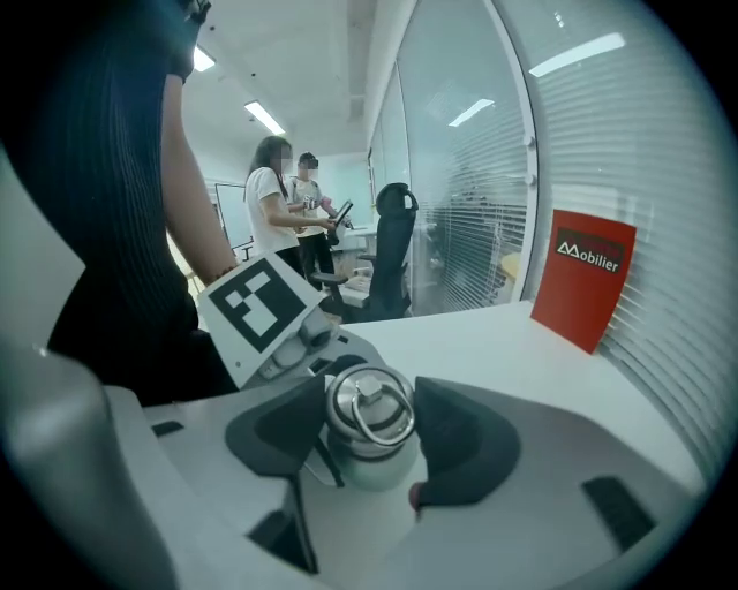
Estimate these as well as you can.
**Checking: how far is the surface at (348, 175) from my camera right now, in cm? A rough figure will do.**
341 centimeters

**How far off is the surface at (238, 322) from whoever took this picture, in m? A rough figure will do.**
0.09 meters

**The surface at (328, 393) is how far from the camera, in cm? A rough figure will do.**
10 centimeters

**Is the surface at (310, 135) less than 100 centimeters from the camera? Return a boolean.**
False

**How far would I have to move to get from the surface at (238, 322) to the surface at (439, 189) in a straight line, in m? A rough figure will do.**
1.06 meters

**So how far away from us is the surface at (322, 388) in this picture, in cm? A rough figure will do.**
9 centimeters

